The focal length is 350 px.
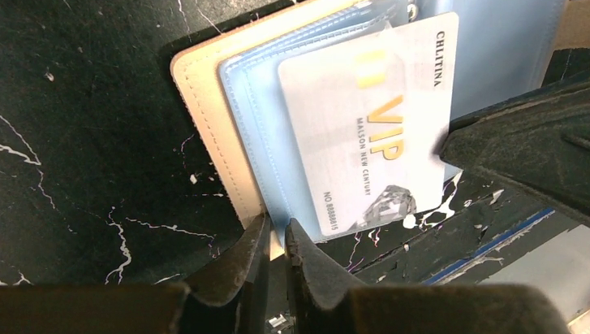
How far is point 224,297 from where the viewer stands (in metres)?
0.063

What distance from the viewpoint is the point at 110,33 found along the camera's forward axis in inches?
3.49

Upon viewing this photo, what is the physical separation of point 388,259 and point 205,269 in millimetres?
163

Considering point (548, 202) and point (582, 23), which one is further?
point (582, 23)

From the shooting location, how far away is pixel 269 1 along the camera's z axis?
10.3cm

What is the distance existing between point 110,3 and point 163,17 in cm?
1.3

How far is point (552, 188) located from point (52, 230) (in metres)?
0.168

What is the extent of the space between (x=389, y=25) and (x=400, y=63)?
1.2cm

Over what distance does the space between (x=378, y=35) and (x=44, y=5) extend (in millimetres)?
90

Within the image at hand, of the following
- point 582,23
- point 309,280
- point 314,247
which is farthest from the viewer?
point 582,23

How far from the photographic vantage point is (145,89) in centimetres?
10.0

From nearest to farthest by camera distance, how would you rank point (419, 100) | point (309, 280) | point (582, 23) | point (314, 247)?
point (309, 280) → point (314, 247) → point (419, 100) → point (582, 23)

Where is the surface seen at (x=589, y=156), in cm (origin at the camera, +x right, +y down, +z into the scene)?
(9.1, -0.3, 11.1)

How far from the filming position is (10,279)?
0.370ft

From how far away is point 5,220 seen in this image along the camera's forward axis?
102mm

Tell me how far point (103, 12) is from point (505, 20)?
0.137 m

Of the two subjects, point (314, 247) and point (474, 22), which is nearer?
point (314, 247)

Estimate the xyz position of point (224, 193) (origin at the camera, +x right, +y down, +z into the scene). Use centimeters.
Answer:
(-2.7, 1.0, 13.4)

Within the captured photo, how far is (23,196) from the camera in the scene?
0.100 metres

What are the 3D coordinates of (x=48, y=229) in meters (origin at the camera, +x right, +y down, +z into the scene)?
(-0.080, 0.020, 0.109)

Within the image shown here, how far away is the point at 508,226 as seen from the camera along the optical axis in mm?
273

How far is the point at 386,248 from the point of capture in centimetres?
21.1

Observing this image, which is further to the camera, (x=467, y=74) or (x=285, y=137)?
(x=467, y=74)
